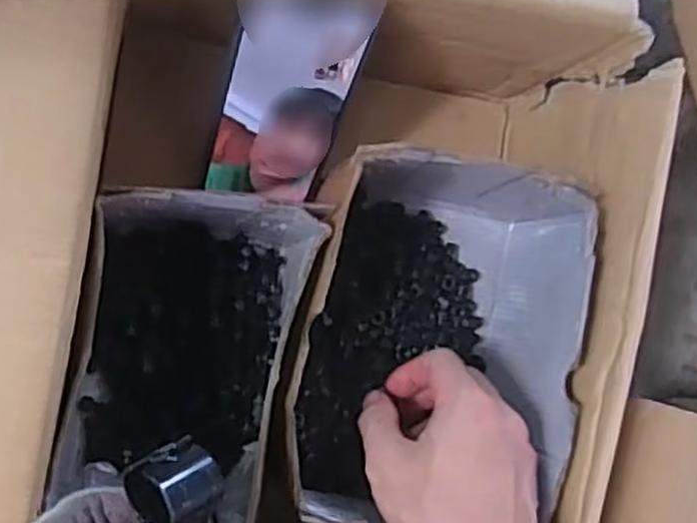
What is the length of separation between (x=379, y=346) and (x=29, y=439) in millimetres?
239

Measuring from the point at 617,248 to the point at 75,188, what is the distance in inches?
11.77

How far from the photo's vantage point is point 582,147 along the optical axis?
51.1 centimetres

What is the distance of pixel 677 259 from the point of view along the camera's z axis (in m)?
0.630

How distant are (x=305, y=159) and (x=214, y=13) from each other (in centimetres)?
10.2

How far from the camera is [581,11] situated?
44.0 cm

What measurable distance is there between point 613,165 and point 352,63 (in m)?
0.164

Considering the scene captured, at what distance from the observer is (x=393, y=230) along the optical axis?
0.507m

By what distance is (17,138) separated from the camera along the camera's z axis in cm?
33.0

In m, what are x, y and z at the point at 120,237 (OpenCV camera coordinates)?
(-0.142, -0.015, 0.468)

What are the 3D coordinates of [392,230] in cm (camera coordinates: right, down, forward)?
(2.4, -1.8, 50.7)

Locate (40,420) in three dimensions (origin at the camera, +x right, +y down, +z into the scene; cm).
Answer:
(-14.1, 7.3, 33.4)

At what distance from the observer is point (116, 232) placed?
1.533 feet

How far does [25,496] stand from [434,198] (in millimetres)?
324

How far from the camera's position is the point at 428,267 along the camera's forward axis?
0.520 metres

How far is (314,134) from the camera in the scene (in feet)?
1.526

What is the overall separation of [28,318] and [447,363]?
232mm

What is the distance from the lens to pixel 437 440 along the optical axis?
1.355 ft
